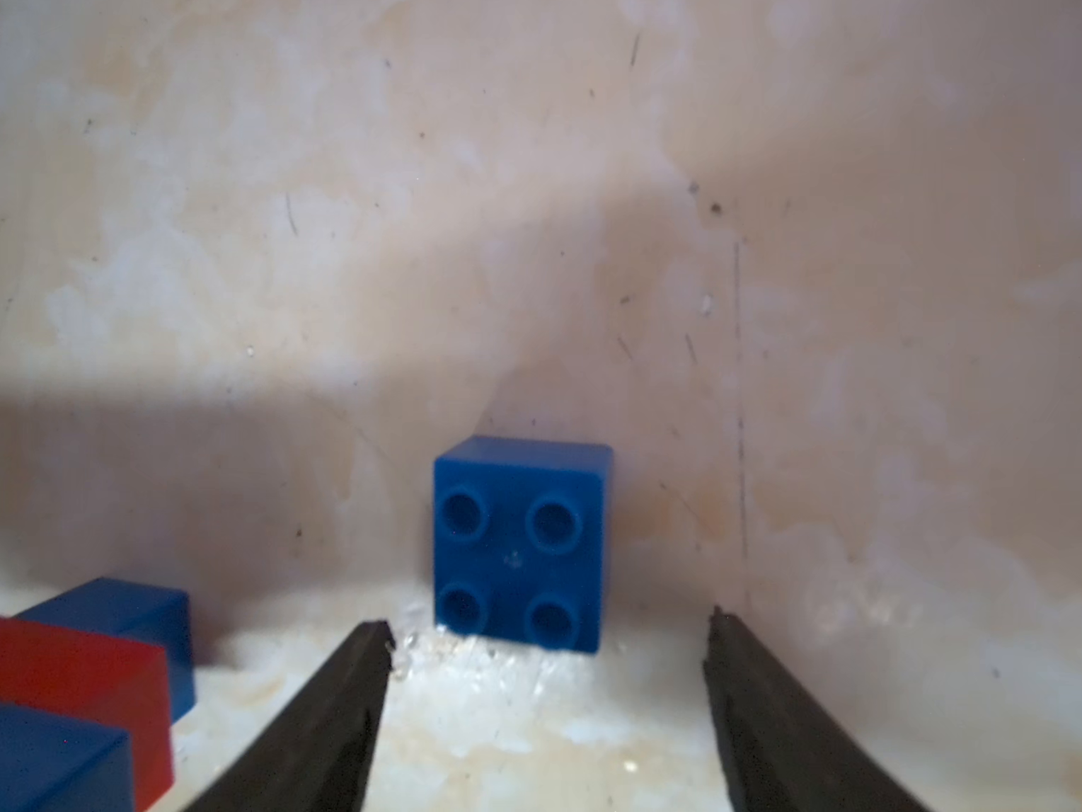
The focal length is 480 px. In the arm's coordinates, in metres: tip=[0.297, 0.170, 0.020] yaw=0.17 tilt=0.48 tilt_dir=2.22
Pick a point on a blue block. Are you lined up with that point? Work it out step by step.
Blue block: pixel (521, 495)
Spot straight below the gripper: (559, 621)
Gap right in the image ≈ -0.003 m
Gap up in the image ≈ 0.032 m
Image right, in the arm's axes = (cos(yaw), sin(yaw)) = (cos(0.17), sin(0.17)) = (0.986, 0.169)
Image up, in the arm's axes = (-sin(yaw), cos(yaw)) = (-0.169, 0.986)
Move = gap right · image right + gap up · image up = -0.003 · (0.986, 0.169) + 0.032 · (-0.169, 0.986) = (-0.008, 0.031) m
Target = tip + move = (0.297, 0.170) + (-0.008, 0.031) = (0.289, 0.201) m
Distance to move = √((-0.008)² + 0.031²) = 0.032 m
Lined up (within 0.02 m)? 0.032 ≥ 0.02, so no
